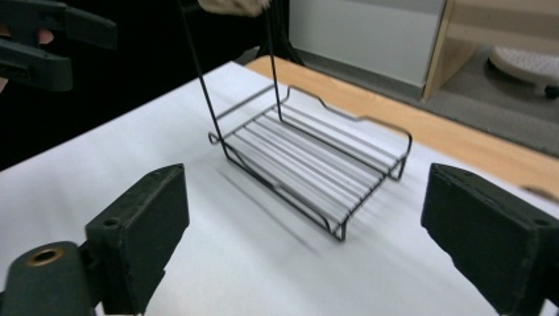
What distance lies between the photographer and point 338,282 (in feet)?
0.85

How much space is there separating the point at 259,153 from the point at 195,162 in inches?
3.52

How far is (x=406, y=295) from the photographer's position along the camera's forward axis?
0.24 meters

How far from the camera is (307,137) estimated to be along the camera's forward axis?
0.41 m

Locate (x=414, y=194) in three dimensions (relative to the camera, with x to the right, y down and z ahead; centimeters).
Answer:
(15.1, 4.1, 31.9)

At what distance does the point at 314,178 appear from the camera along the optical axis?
0.35 m

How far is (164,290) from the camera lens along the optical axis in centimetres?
27.2

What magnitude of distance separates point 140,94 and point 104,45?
1335 mm

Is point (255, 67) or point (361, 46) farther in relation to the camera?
point (361, 46)

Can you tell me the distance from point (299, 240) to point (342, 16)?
4.864 ft

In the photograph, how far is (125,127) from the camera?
1.583 ft

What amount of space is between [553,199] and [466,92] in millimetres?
1363

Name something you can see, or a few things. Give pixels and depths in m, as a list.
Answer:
- tray (310,163): 0.371 m

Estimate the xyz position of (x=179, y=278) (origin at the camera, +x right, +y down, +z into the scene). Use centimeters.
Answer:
(-9.7, 11.8, 27.9)

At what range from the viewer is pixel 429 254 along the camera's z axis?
0.27 m

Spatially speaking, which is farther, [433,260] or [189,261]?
[189,261]

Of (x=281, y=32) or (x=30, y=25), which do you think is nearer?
(x=30, y=25)

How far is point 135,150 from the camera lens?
43.5 cm
